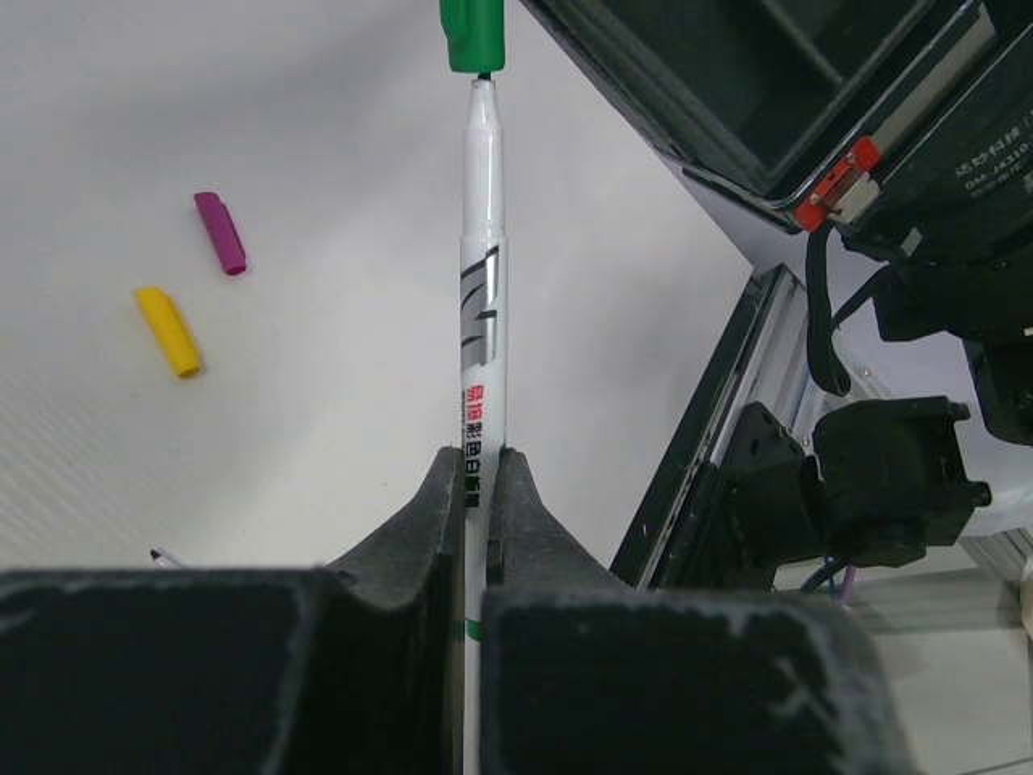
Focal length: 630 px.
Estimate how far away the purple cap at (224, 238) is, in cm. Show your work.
Real size ≈ 4.4 cm
Edges: (206, 193), (239, 274)
Apparent size = √((239 - 206)² + (274 - 193)²) = 87 px
Distance = focal length · real size / apparent size = 630 · 4.4 / 87 = 31.9 cm
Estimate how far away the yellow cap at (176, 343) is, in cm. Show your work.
Real size ≈ 4.3 cm
Edges: (149, 288), (192, 375)
Apparent size = √((192 - 149)² + (375 - 288)²) = 97 px
Distance = focal length · real size / apparent size = 630 · 4.3 / 97 = 27.9 cm
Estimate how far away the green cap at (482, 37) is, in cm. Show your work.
Real size ≈ 1.1 cm
Edges: (446, 37), (502, 37)
Apparent size = 502 - 446 = 56 px
Distance = focal length · real size / apparent size = 630 · 1.1 / 56 = 12.4 cm
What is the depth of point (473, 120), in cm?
12.4
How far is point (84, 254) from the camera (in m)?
0.275
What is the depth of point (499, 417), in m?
0.136
